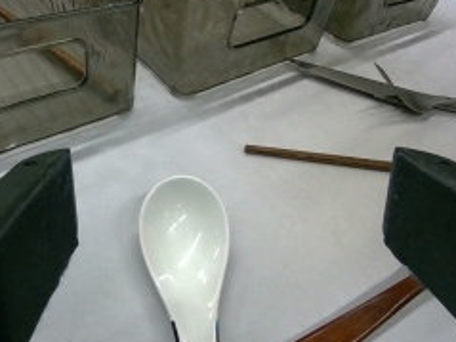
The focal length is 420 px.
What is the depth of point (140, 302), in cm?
17.8
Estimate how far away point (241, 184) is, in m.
0.236
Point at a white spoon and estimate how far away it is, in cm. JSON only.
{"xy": [182, 214], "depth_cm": 19.7}
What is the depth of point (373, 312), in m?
0.184
